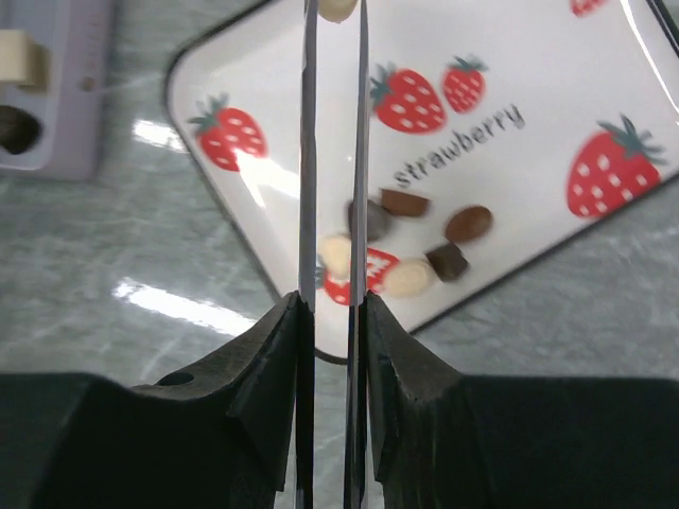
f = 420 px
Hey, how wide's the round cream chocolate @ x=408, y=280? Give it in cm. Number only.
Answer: 3.7
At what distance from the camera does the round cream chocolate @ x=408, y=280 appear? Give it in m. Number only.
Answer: 0.308
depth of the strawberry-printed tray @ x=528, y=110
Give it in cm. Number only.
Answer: 31.7
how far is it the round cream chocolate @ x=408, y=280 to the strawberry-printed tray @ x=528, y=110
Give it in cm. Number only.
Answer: 16.0
